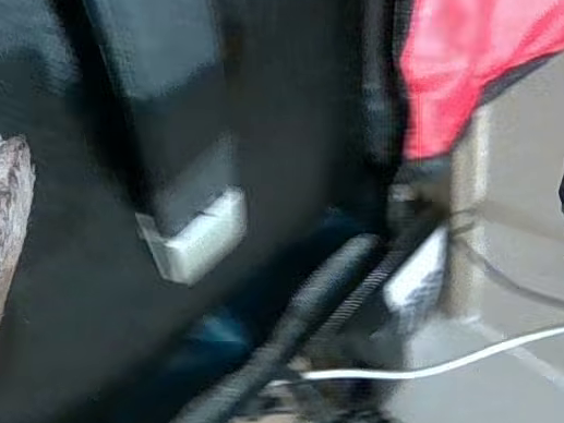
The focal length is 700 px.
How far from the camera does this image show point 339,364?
66.3 cm

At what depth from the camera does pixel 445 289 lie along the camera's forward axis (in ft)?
2.54

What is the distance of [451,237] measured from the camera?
69.4 centimetres

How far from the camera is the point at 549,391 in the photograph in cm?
73.8

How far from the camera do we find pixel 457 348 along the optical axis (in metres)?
0.79

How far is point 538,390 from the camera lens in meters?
0.74

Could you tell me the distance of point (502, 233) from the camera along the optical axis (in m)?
0.63

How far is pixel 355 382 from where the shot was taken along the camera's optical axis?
72.8 centimetres

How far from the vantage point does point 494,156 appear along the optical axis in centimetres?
56.3

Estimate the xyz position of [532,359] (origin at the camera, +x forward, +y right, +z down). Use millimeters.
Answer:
(754, 263, 156)
